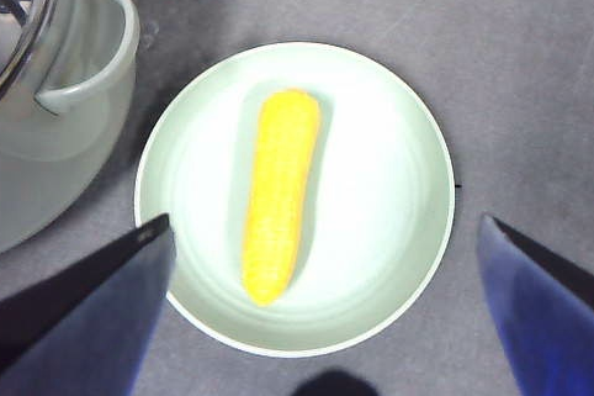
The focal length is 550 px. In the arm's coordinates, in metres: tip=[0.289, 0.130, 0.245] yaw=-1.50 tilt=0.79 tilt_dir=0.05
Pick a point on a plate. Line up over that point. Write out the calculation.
Plate: at (397, 198)
Where the gripper would land: (313, 315)
Gap right in the picture ≈ 0.055 m
Gap up in the picture ≈ 0.074 m
Picture right, in the arm's axes = (cos(yaw), sin(yaw)) = (cos(-1.50), sin(-1.50)) = (0.071, -0.997)
Picture up, in the arm's axes = (-sin(yaw), cos(yaw)) = (0.997, 0.071)
Move = gap right × picture right + gap up × picture up = 0.055 × (0.071, -0.997) + 0.074 × (0.997, 0.071) = (0.078, -0.050) m
New position = tip + move = (0.289, 0.130) + (0.078, -0.050) = (0.367, 0.080) m
Length of the move = √(0.078² + (-0.050)²) = 0.093 m
Already lined up (within 0.02 m)? 0.093 ≥ 0.02, so no
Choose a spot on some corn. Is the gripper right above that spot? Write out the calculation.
Corn: at (281, 189)
Where the gripper would land: (313, 315)
Gap right in the picture ≈ -0.021 m
Gap up in the picture ≈ 0.069 m
Picture right, in the arm's axes = (cos(yaw), sin(yaw)) = (cos(-1.50), sin(-1.50)) = (0.071, -0.997)
Picture up, in the arm's axes = (-sin(yaw), cos(yaw)) = (0.997, 0.071)
Move = gap right × picture right + gap up × picture up = -0.021 × (0.071, -0.997) + 0.069 × (0.997, 0.071) = (0.067, 0.026) m
New position = tip + move = (0.289, 0.130) + (0.067, 0.026) = (0.356, 0.156) m
Length of the move = √(0.067² + 0.026²) = 0.072 m
Lined up (within 0.02 m)? 0.072 ≥ 0.02, so no
